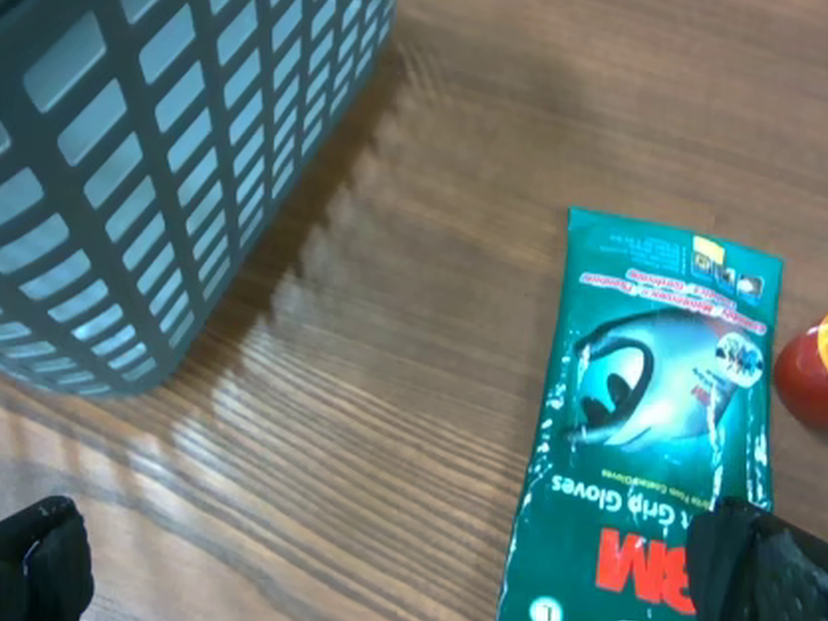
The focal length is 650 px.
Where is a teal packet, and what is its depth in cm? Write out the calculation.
Pixel: (650, 439)
Opposite edges: (536, 433), (768, 476)
Span in pixels = sqrt((768 - 536)^2 + (476 - 433)^2) = 236 px
Actual span ≈ 12.9 cm
Distance = focal length * actual span / span in pixels = 650 * 12.9 / 236 = 35.5 cm
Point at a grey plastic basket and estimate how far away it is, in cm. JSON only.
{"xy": [46, 143], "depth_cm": 16.6}
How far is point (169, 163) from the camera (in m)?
0.23
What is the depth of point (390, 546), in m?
0.34
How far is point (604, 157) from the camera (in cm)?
46.7
